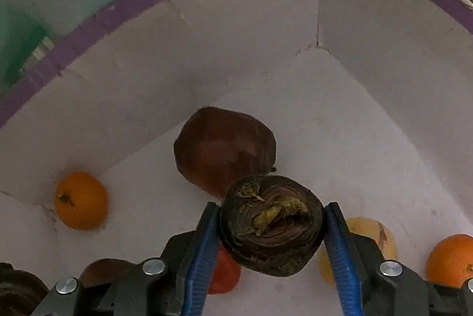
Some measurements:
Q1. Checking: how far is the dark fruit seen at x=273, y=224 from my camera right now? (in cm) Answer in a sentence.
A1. In this image, the depth of the dark fruit seen at x=273, y=224 is roughly 10.3 cm.

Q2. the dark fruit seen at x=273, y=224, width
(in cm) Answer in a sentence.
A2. A gripper closing on the dark fruit seen at x=273, y=224 needs an opening of about 4.1 cm.

